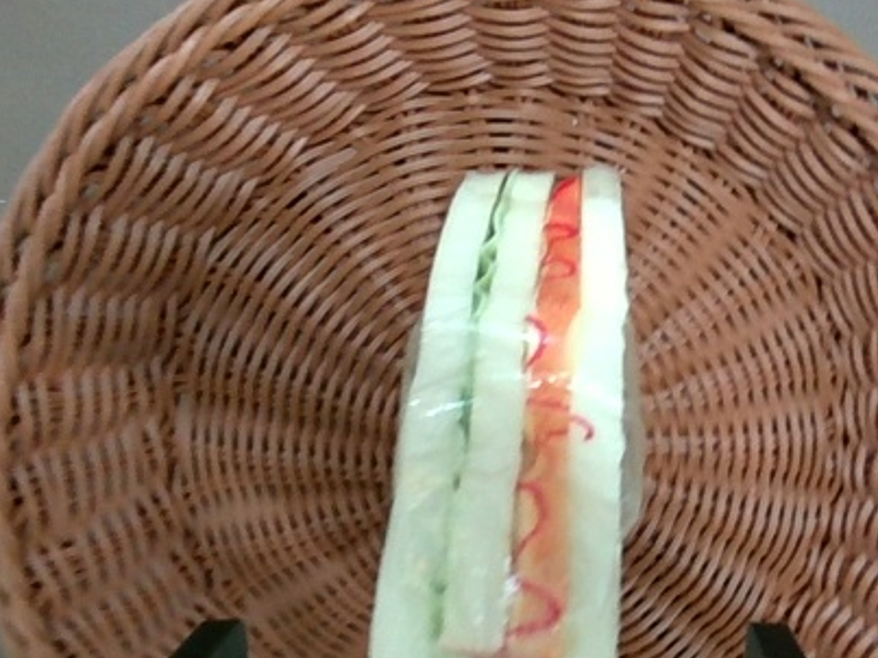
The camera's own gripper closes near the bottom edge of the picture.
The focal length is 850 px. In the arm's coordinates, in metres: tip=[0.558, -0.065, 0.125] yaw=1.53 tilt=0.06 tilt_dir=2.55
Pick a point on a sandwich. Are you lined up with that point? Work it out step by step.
Sandwich: pixel (510, 465)
Where the gripper would land: (503, 637)
Offset right in the picture ≈ 0.002 m
Offset up in the picture ≈ 0.029 m
Picture right, in the arm's axes = (cos(yaw), sin(yaw)) = (cos(1.53), sin(1.53)) = (0.041, 0.999)
Picture up, in the arm's axes = (-sin(yaw), cos(yaw)) = (-0.999, 0.041)
Move = offset right × picture right + offset up × picture up = 0.002 × (0.041, 0.999) + 0.029 × (-0.999, 0.041) = (-0.029, 0.003) m
New position = tip + move = (0.558, -0.065) + (-0.029, 0.003) = (0.529, -0.062) m
Length of the move = √((-0.029)² + 0.003²) = 0.029 m
Lined up (within 0.02 m)? 0.029 ≥ 0.02, so no
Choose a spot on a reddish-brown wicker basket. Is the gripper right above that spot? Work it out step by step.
Reddish-brown wicker basket: pixel (149, 269)
Where the gripper would land: (503, 637)
Offset right in the picture ≈ -0.106 m
Offset up in the picture ≈ 0.073 m
Picture right, in the arm's axes = (cos(yaw), sin(yaw)) = (cos(1.53), sin(1.53)) = (0.041, 0.999)
Picture up, in the arm's axes = (-sin(yaw), cos(yaw)) = (-0.999, 0.041)
Move = offset right × picture right + offset up × picture up = -0.106 × (0.041, 0.999) + 0.073 × (-0.999, 0.041) = (-0.077, -0.103) m
New position = tip + move = (0.558, -0.065) + (-0.077, -0.103) = (0.481, -0.168) m
Length of the move = √((-0.077)² + (-0.103)²) = 0.129 m
Lined up (within 0.02 m)? 0.129 ≥ 0.02, so no
